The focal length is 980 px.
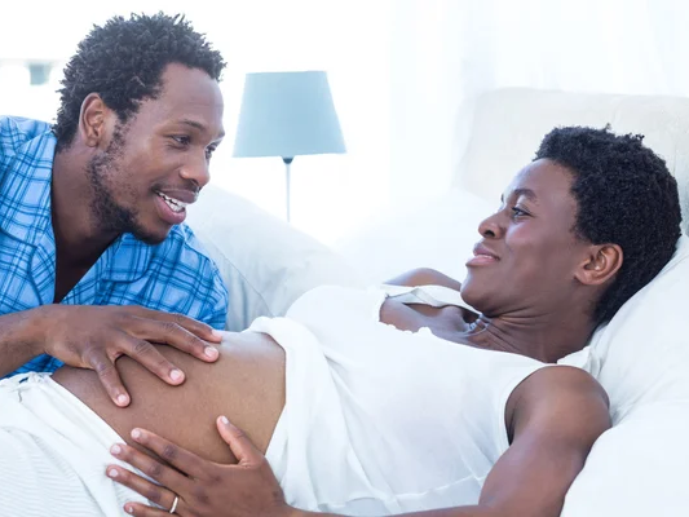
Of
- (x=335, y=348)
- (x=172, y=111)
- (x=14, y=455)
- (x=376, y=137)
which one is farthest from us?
(x=376, y=137)

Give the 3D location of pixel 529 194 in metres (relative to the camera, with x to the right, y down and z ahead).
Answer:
(0.30, -0.10, 1.61)

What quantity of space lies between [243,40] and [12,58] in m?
0.91

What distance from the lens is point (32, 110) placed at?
3.89 m

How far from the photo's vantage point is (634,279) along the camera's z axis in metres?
1.60

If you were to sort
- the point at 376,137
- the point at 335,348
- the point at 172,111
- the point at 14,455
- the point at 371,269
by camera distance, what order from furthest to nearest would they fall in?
the point at 376,137, the point at 371,269, the point at 172,111, the point at 335,348, the point at 14,455

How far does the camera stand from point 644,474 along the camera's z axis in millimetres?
1110

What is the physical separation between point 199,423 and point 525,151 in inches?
45.3

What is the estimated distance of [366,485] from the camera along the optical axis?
135cm

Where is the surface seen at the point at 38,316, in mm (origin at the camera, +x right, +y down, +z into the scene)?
(-472, 89, 1511)

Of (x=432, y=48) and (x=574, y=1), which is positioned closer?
(x=574, y=1)

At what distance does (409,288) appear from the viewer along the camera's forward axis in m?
1.73

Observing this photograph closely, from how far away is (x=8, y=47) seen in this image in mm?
3824

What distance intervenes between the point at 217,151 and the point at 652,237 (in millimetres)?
2777

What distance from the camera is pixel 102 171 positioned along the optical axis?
181cm

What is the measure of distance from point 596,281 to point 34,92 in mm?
2942

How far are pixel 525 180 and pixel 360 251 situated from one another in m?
0.73

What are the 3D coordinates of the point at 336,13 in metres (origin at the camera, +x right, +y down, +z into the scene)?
(-0.03, -1.02, 4.07)

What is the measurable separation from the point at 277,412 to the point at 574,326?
21.4 inches

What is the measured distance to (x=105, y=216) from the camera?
1823 millimetres

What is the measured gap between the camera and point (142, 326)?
1414mm

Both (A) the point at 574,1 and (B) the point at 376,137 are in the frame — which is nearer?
(A) the point at 574,1

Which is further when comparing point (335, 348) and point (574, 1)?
point (574, 1)
